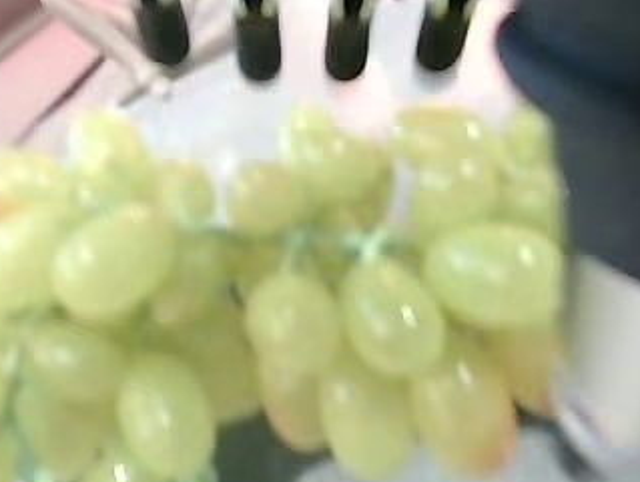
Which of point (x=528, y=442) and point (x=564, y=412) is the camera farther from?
point (x=528, y=442)
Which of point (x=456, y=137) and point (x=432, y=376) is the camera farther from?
point (x=456, y=137)
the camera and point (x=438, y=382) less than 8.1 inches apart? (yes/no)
yes
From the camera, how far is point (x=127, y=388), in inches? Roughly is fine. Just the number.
5
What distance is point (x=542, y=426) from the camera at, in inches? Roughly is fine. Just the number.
5
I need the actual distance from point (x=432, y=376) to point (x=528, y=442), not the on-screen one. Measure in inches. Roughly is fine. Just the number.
1
